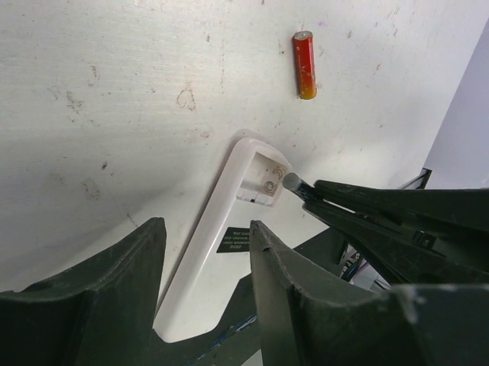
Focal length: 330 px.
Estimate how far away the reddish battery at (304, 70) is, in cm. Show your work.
True size ≈ 4.2 cm
Endpoints: (302, 31), (307, 99)
Apparent size = √((307 − 302)² + (99 − 31)²) = 68 px
Depth = focal length × true size / apparent size = 330 × 4.2 / 68 = 20.4 cm
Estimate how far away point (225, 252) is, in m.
0.200
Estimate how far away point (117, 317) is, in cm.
8.0
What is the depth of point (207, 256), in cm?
18.7
